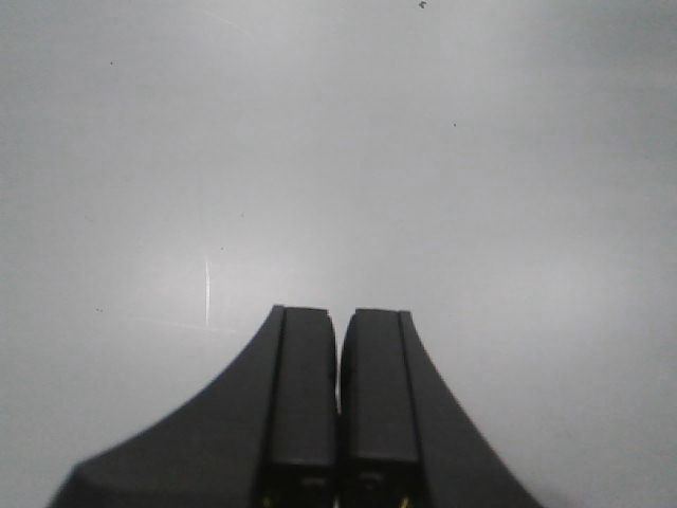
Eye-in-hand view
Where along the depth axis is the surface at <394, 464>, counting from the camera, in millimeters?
Somewhere near 73 mm.

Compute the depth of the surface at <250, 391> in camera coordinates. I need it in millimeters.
Maybe 84 mm.

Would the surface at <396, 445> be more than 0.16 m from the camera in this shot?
No

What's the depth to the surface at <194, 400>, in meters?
Looks like 0.083 m.

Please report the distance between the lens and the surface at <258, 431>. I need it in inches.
Looks like 2.8 in.

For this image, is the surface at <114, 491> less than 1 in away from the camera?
No

